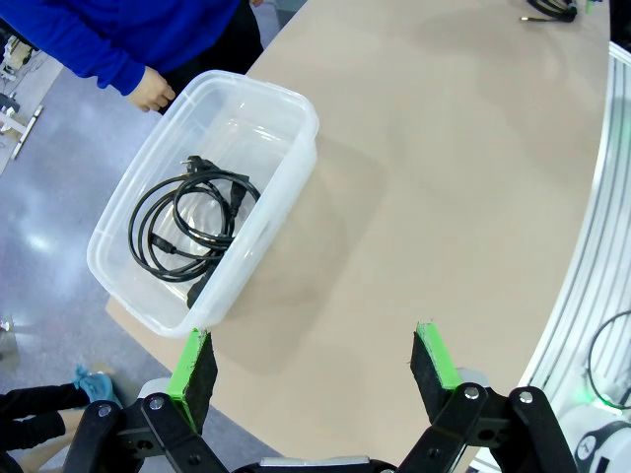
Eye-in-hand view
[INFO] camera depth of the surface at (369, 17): 56.4 cm
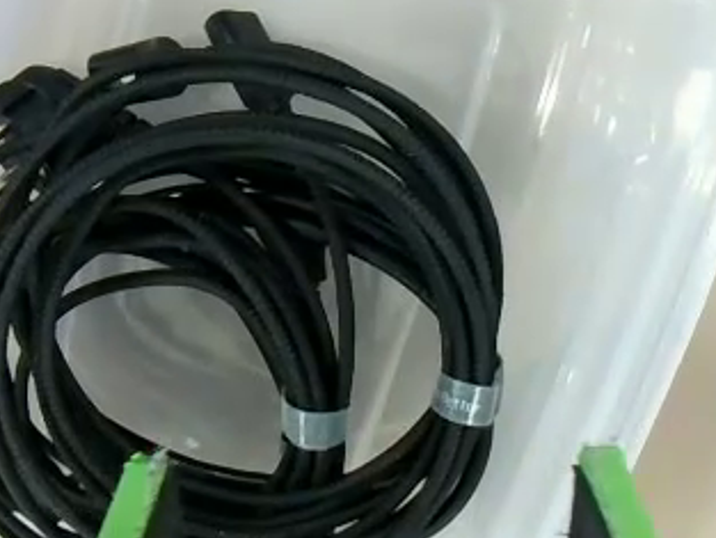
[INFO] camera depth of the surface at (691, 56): 15.7 cm
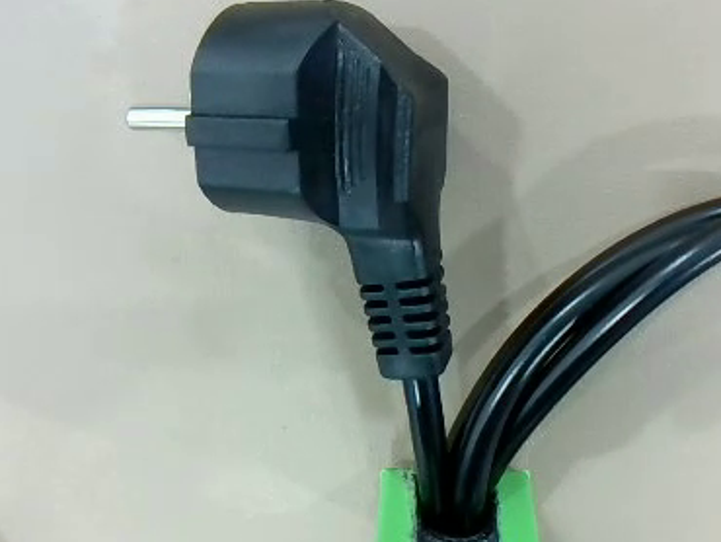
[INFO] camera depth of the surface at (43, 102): 14.2 cm
